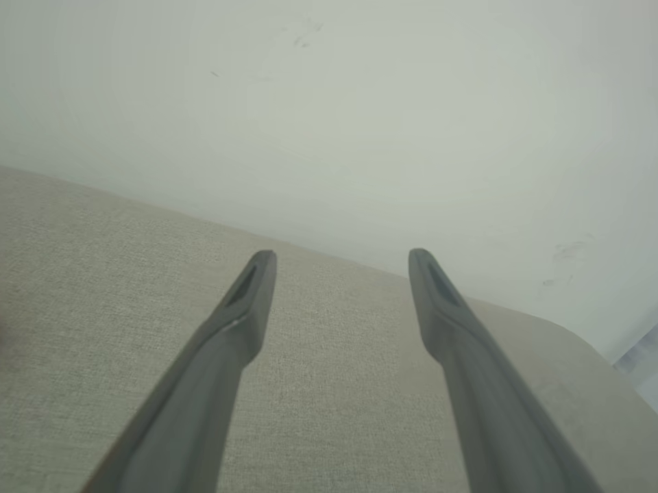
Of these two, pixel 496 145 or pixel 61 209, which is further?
pixel 496 145

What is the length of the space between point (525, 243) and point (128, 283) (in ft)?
2.512

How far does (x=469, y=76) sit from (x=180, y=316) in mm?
568

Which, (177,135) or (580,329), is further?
(580,329)

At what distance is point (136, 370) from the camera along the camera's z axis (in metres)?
0.242

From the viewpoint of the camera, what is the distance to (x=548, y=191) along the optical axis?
0.681 meters

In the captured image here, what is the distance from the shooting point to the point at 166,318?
28.9 cm

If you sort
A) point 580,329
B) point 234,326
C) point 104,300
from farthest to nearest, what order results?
point 580,329
point 104,300
point 234,326

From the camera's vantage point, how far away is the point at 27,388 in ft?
0.682

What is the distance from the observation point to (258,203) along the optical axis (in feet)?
2.040

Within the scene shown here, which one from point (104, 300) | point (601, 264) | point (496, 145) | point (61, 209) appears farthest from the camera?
point (601, 264)

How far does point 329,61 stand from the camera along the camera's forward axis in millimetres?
518

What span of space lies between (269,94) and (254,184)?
0.153 metres

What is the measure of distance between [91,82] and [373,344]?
54.5cm

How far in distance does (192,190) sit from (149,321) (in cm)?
36.6

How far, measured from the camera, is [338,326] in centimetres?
36.2

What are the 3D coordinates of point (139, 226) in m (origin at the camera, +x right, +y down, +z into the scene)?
(-0.214, -0.023, 0.394)

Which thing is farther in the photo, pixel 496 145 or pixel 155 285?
pixel 496 145

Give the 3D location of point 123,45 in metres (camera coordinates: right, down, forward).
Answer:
(-0.295, -0.288, 0.481)

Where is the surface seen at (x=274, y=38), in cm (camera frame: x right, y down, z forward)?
(-8.2, -31.2, 49.5)

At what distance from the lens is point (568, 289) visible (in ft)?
2.749

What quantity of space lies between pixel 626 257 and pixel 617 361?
1.583 ft

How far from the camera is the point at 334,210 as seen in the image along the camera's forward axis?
647mm
